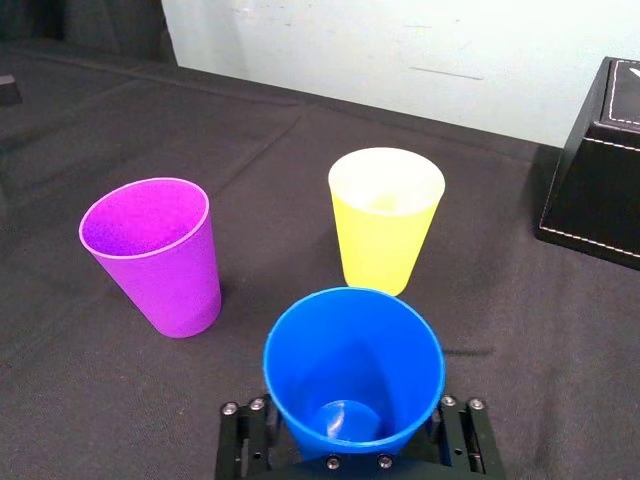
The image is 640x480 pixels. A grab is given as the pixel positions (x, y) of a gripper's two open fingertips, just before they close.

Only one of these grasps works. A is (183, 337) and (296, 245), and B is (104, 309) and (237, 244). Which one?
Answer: B

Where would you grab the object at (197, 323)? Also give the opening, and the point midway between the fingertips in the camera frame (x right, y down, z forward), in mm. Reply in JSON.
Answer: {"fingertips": [[82, 286], [234, 227]], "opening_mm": 85, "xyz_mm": [-90, 5, 220]}

